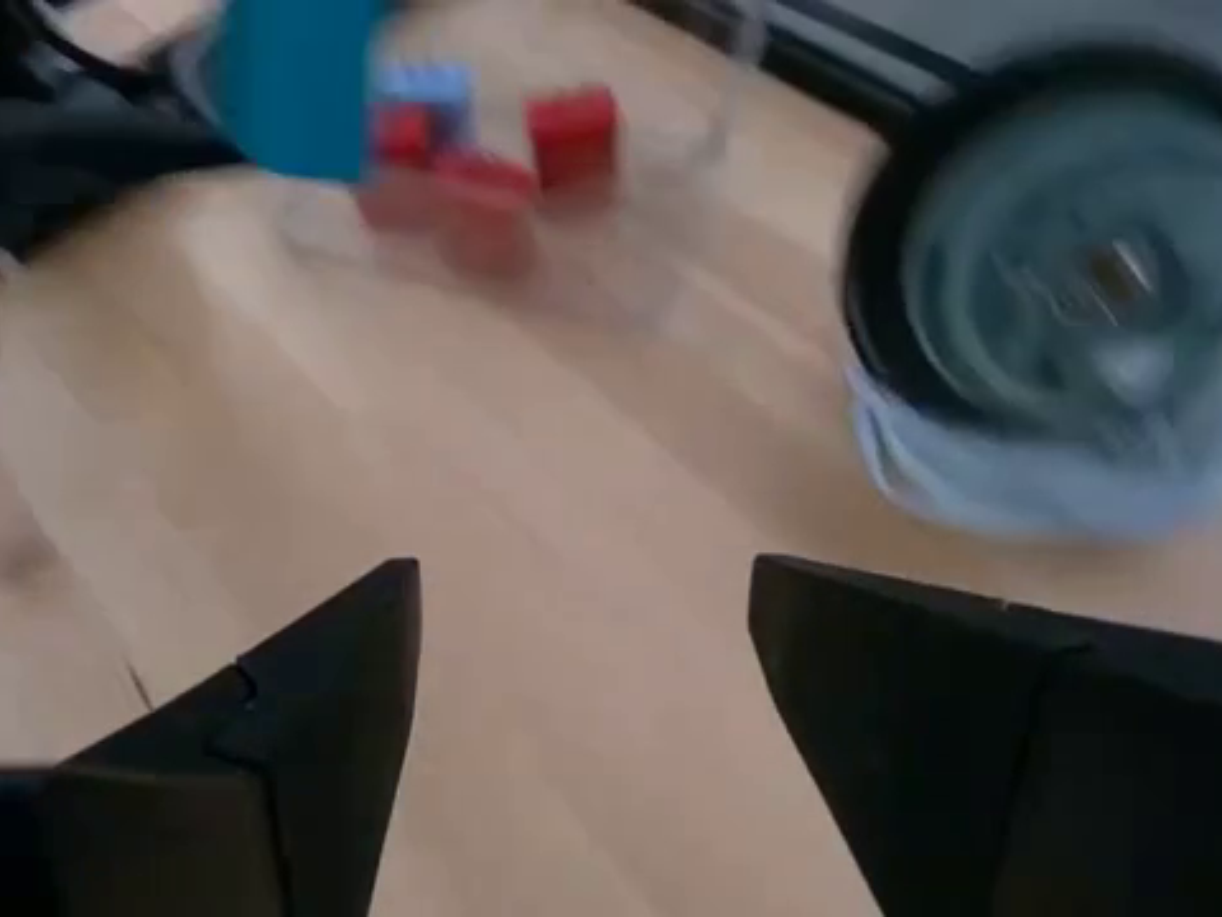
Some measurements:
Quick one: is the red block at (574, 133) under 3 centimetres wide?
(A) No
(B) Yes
(A) No

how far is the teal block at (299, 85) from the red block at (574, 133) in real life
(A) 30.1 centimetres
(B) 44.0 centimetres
(A) 30.1 centimetres

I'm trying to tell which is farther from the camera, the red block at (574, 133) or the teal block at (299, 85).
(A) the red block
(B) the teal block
(A) the red block

